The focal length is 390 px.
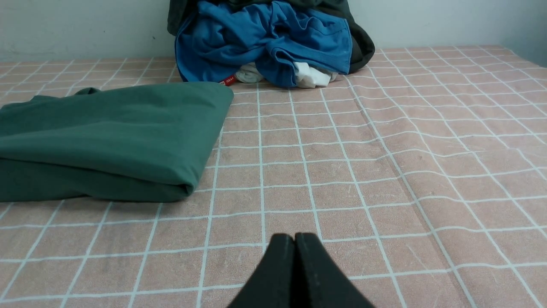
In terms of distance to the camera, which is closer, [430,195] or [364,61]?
[430,195]

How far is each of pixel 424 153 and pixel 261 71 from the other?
0.927 ft

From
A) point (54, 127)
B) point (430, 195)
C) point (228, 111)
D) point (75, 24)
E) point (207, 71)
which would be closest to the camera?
point (430, 195)

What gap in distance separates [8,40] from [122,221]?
1.954 feet

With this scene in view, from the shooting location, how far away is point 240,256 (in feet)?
1.03

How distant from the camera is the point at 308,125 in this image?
49.7 cm

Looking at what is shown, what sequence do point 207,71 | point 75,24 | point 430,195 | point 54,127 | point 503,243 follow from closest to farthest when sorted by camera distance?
1. point 503,243
2. point 430,195
3. point 54,127
4. point 207,71
5. point 75,24

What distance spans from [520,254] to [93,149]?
0.37 metres

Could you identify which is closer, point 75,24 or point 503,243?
point 503,243

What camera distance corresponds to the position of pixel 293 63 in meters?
0.57

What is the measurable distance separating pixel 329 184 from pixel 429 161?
0.12m

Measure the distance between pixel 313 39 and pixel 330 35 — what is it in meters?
0.03

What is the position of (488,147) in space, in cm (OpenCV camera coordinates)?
(23.4, -1.5, 44.2)

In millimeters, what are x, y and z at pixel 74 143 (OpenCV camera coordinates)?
(-193, -16, 364)

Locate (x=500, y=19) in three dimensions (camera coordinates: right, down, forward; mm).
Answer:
(407, -263, 724)

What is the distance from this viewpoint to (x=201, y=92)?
0.49 metres

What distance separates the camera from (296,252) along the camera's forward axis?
101mm

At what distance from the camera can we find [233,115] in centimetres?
52.6

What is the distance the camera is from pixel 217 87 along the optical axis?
51.7 cm

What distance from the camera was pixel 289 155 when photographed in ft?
1.44

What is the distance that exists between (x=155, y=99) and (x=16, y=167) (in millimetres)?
169

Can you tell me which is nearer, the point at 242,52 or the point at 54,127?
the point at 54,127

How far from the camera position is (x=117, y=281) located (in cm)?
29.6
